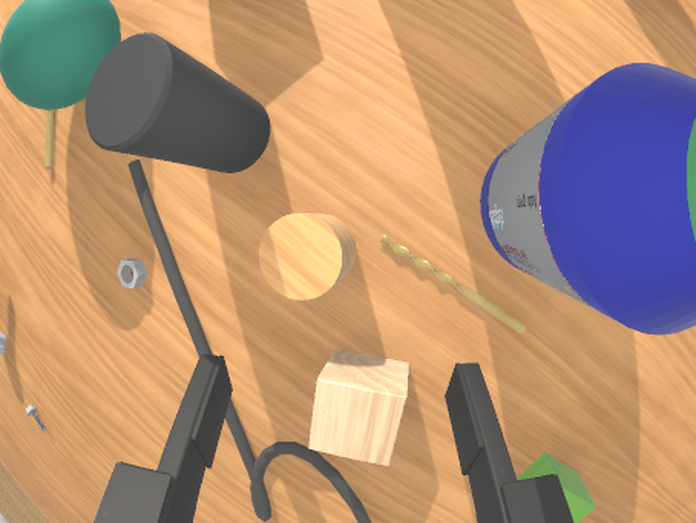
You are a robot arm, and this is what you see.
Tell me how far the end effector's fingertips are from the drill bit at pixel 459,287. (Unit: inches)
=> Distance is 2.1 inches.
My fingers vs the cylinder at pixel 305,255: how far apart, left to right, in inches?
=> Best guess: 0.4 inches to the left.
Measure the sideways offset of the bottle from the jaws. (Unit: inches)
=> About 1.7 inches to the right, I think.
What's the approach distance from the fingertips to the cylinder at pixel 305,255, in inches?
=> 0.5 inches ahead.
How far are the tips of the gripper jaws from the spot at pixel 278,98, in inches?
=> 4.2 inches away.
What's the z-distance of the bottle from the camera, in inches?
=> That's 1.5 inches.
How far into the scene is the block at pixel 359,407, counting from the camera, in inches?
=> Roughly 4.3 inches from the viewpoint.
